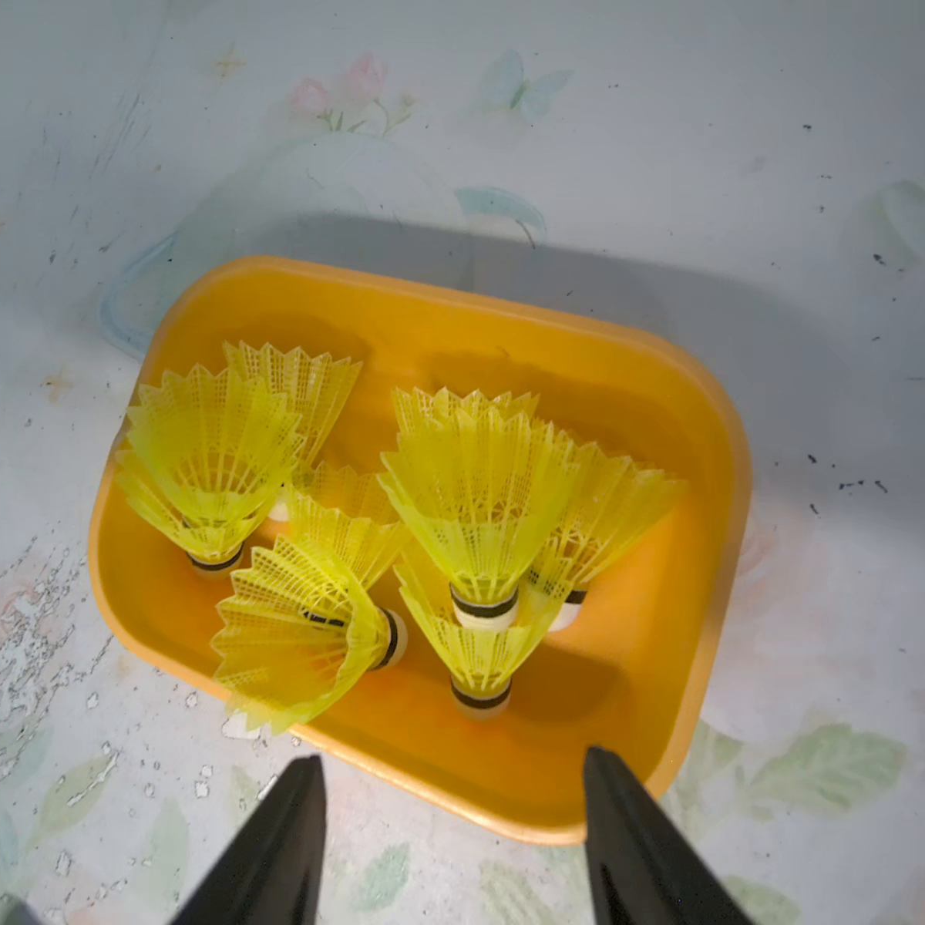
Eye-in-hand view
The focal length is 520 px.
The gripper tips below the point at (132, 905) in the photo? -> No.
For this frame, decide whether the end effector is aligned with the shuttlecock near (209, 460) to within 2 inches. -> No.
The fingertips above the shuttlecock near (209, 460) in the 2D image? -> No.
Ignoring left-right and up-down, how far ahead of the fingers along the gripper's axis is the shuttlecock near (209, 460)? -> 5.4 inches.
